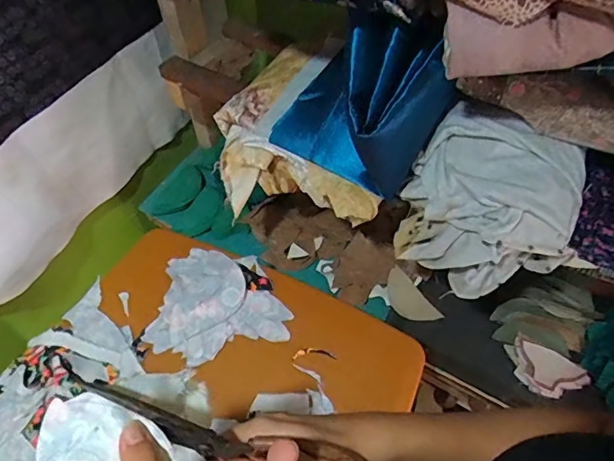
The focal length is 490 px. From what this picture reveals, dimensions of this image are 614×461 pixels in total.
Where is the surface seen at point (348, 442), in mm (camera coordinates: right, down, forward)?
(27, 139, 320)

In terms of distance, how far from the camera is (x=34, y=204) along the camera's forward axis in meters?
0.761

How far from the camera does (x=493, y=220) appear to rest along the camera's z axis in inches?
20.85

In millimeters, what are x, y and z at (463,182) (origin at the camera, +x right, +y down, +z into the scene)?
(171, -52, 533)

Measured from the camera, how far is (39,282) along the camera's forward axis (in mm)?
917

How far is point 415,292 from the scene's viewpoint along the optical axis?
0.802 m

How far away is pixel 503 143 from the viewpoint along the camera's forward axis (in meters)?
0.537

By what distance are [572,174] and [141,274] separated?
59.0cm

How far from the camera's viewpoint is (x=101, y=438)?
290 millimetres

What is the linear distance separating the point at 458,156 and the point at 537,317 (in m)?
0.339

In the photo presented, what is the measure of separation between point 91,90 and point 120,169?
165 mm

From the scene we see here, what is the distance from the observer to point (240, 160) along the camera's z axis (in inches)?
26.16

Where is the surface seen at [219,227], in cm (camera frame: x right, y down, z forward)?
(-15.9, -0.5, 88.2)

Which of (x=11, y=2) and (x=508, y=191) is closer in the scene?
(x=508, y=191)

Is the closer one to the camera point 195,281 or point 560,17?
point 560,17

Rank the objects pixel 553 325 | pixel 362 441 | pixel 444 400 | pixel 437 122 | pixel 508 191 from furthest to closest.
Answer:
1. pixel 444 400
2. pixel 553 325
3. pixel 437 122
4. pixel 508 191
5. pixel 362 441

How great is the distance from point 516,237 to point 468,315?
298mm

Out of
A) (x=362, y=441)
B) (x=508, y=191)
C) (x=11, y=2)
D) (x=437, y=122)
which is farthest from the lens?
(x=11, y=2)

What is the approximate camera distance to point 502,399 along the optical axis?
0.717m

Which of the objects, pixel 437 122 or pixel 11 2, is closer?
pixel 437 122

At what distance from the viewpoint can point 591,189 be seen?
57.1 centimetres

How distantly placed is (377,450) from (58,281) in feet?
2.643

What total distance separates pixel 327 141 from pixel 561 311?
44.7 centimetres
